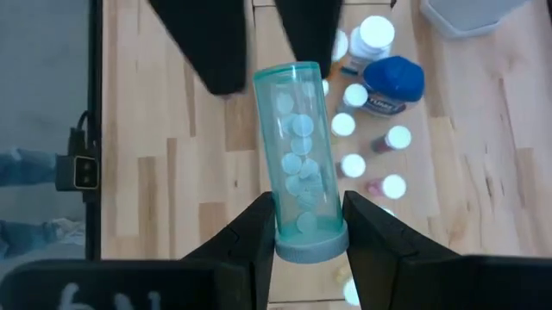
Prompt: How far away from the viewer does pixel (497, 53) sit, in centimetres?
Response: Approx. 44.3 centimetres

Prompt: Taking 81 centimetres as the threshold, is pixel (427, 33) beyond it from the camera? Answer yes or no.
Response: No

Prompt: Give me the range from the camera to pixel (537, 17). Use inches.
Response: Approx. 17.8 inches

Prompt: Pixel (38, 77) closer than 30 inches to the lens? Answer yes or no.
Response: No

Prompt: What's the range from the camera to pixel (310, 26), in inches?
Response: Approx. 4.7 inches

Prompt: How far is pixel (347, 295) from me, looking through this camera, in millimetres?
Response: Approx. 294 millimetres

